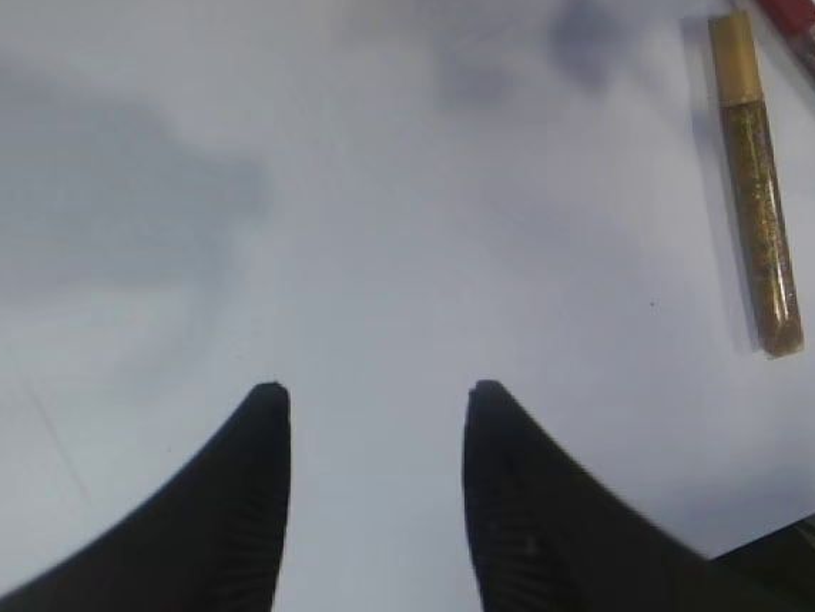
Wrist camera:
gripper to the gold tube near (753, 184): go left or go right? Right.
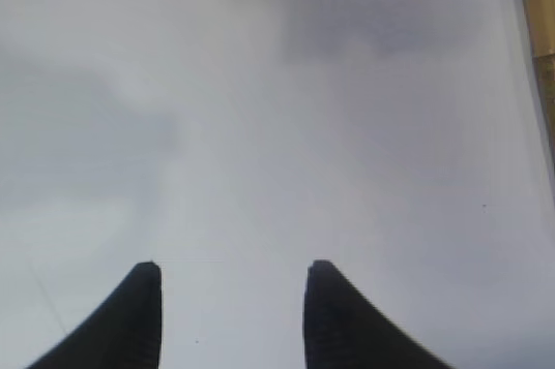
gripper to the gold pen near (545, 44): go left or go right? Right.
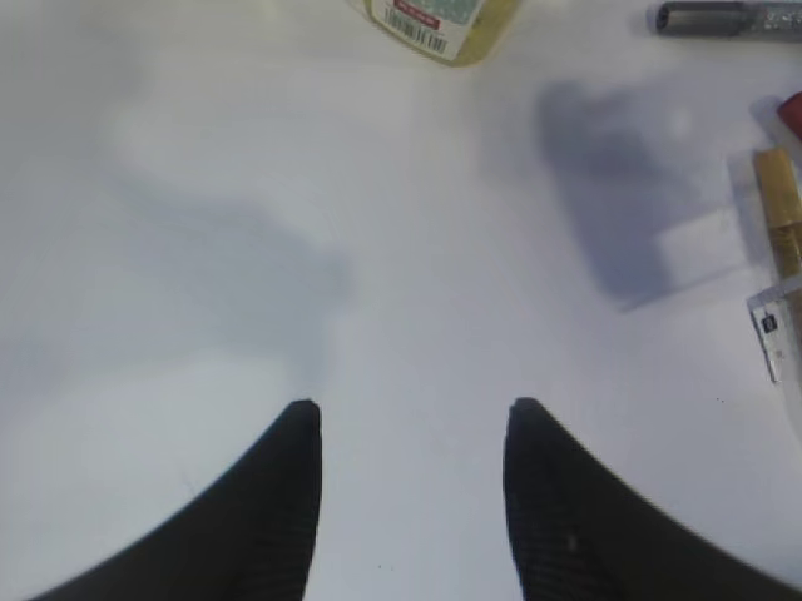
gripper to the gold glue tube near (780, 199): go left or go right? Right.
